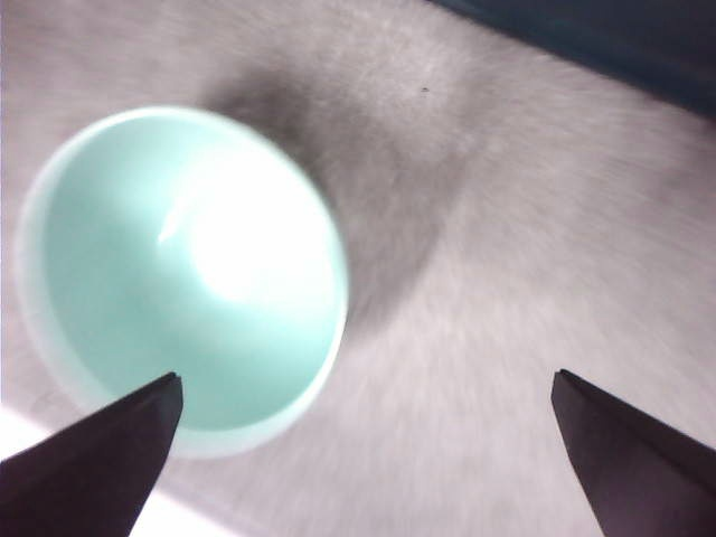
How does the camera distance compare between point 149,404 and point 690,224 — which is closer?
point 149,404

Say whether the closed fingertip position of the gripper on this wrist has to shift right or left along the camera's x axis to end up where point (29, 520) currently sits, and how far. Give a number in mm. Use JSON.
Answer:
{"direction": "left", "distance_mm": 51}

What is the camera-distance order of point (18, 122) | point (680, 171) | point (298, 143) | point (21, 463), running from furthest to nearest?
1. point (18, 122)
2. point (298, 143)
3. point (680, 171)
4. point (21, 463)

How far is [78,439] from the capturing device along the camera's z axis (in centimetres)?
8.9

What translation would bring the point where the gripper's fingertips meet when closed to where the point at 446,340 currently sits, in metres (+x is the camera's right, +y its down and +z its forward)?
(0.033, 0.002, 0.093)

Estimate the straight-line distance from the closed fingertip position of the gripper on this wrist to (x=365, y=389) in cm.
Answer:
10.9

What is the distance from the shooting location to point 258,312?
0.765ft

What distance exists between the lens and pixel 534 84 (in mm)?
189

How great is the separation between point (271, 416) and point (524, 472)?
0.372 feet

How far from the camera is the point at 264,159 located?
0.219 metres

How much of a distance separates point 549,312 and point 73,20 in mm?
242

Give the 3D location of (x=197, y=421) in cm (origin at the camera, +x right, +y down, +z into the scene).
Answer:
(-6.5, 5.9, 19.5)

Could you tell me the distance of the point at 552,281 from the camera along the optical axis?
203mm

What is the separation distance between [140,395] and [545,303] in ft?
0.510

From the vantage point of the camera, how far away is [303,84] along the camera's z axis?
0.684ft

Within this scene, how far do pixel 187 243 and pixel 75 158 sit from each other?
60 mm

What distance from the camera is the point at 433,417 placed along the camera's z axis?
0.224 meters

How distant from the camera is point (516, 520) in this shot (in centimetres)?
22.5

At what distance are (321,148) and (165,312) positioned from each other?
0.100 m

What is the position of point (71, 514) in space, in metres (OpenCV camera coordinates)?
(-0.049, 0.041, 0.084)

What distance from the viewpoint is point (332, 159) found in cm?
21.2

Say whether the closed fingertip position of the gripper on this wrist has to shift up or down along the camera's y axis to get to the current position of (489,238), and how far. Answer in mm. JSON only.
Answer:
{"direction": "up", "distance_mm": 41}

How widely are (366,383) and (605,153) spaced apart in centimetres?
13.6

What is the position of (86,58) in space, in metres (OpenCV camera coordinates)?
(-0.125, -0.093, 0.226)

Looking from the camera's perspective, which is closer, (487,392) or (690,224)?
(690,224)

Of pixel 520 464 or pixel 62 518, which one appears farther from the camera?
pixel 520 464

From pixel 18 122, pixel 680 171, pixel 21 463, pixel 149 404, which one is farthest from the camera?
pixel 18 122
